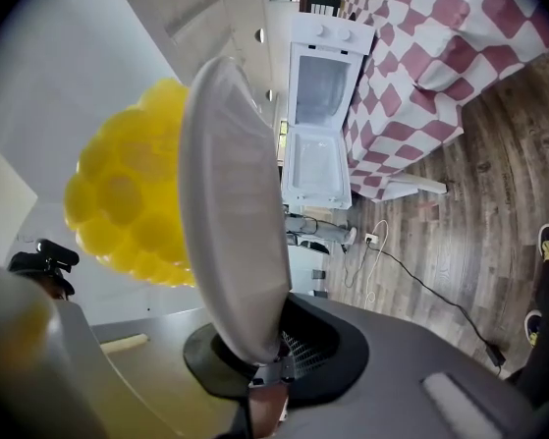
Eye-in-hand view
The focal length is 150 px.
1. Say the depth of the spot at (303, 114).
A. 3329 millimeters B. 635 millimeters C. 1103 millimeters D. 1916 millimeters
B
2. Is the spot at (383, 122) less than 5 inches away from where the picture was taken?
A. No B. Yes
A
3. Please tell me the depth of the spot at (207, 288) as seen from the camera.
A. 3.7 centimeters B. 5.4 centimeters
B
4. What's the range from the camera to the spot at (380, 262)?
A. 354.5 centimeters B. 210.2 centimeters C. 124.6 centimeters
C
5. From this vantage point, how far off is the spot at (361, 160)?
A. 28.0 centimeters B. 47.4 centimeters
B
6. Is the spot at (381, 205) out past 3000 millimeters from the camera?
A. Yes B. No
B
